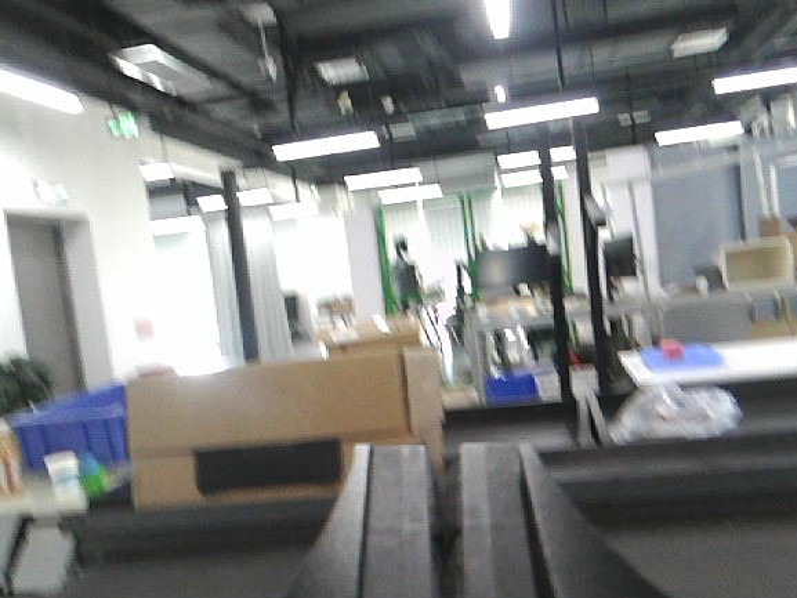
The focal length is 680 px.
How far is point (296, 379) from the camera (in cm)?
106.8
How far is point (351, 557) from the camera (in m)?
0.09
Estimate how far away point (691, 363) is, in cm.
213.2
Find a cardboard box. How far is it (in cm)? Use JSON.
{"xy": [379, 399], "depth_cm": 104.5}
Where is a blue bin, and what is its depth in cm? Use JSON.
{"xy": [80, 421], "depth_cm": 171.6}
